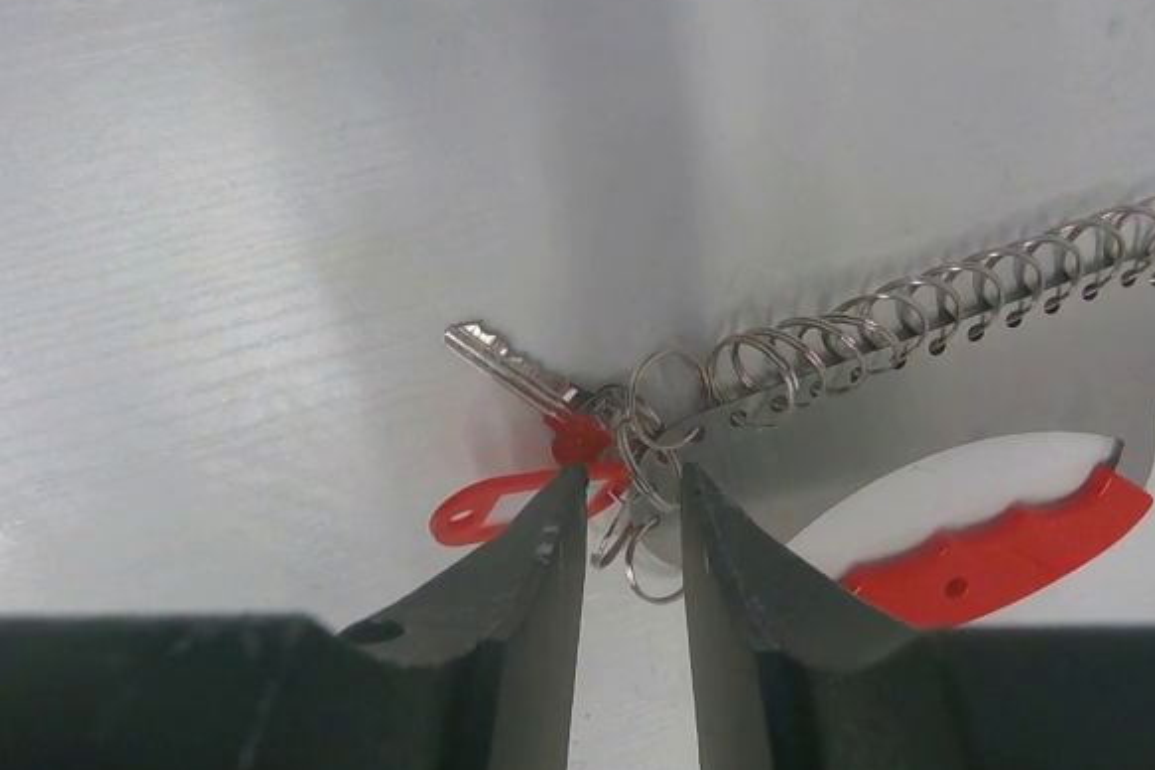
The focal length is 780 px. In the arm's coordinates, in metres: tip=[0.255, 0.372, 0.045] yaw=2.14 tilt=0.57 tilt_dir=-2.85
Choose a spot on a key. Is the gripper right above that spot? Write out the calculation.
Key: at (580, 413)
Going straight down, the gripper lands at: (610, 429)
Error right in the image: about -0.006 m
Error up in the image: about 0.004 m
Image right, in the arm's axes = (cos(yaw), sin(yaw)) = (cos(2.14), sin(2.14)) = (-0.539, 0.842)
Image up, in the arm's axes = (-sin(yaw), cos(yaw)) = (-0.842, -0.539)
Move = error right * image right + error up * image up = -0.006 * (-0.539, 0.842) + 0.004 * (-0.842, -0.539) = (0.000, -0.007) m
New position = tip + move = (0.255, 0.372) + (0.000, -0.007) = (0.255, 0.365) m
Distance to move = sqrt(0.000^2 + (-0.007)^2) = 0.007 m
Lined up (within 0.02 m)? 0.007 < 0.02, so yes
